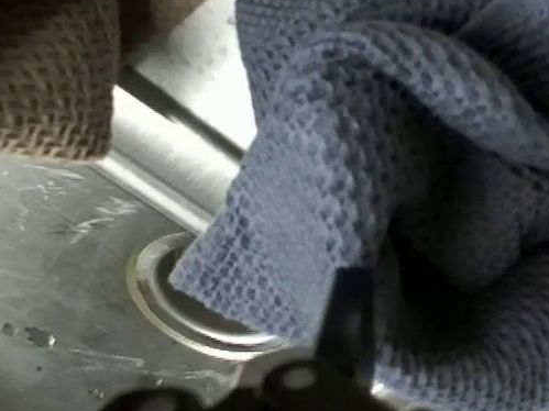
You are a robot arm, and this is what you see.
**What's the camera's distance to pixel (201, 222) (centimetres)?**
Roughly 30.2 centimetres.

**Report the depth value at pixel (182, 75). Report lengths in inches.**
Roughly 10.3 inches from the viewpoint.

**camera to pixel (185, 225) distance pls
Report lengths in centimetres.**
It's about 30.6 centimetres away.

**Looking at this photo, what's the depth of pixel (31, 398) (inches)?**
24.5 inches, roughly.

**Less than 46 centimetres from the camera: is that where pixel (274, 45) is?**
Yep

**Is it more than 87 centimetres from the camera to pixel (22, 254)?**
Nope

